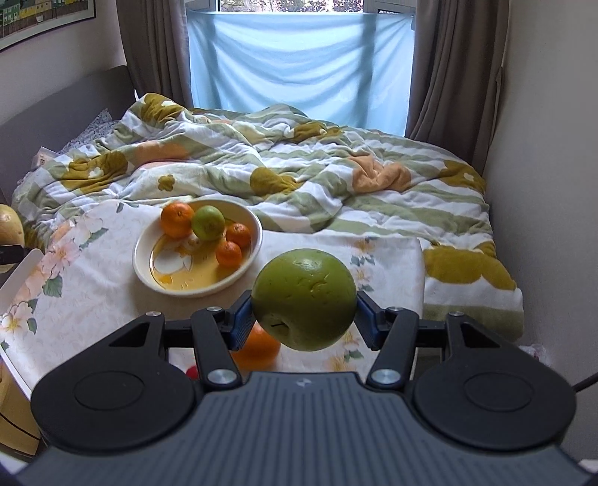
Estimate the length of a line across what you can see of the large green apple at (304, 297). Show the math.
Actual size ≈ 4.5 cm
Endpoints: (263, 268), (347, 328)
Size in the image = √((347 − 263)² + (328 − 268)²) = 103 px
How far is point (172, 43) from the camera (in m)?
1.175
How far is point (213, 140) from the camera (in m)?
0.989
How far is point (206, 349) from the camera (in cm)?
6.9
